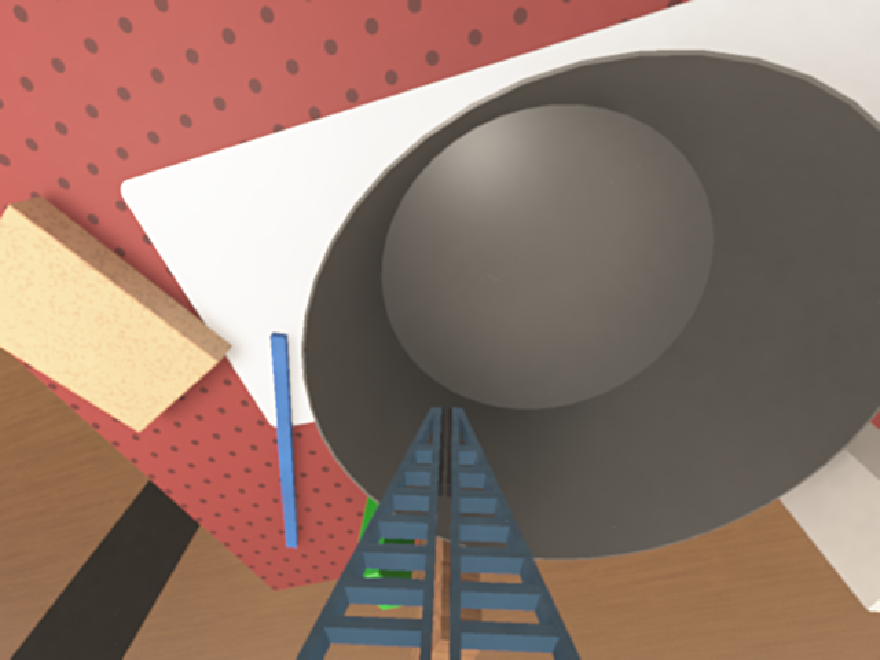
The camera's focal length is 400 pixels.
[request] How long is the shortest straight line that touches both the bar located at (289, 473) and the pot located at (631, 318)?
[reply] 74 millimeters
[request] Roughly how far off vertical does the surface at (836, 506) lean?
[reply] 0 degrees
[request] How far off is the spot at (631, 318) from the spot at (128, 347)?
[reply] 344 millimeters
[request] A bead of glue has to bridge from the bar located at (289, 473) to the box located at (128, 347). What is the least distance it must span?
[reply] 30 millimeters
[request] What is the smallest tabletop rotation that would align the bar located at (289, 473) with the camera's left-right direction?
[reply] 81 degrees
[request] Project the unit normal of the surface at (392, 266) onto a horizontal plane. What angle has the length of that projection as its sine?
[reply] 0 degrees
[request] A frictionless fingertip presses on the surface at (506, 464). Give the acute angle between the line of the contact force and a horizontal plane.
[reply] 8 degrees
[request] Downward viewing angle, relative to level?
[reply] 59 degrees
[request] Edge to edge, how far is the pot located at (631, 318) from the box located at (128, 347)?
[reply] 115 millimeters
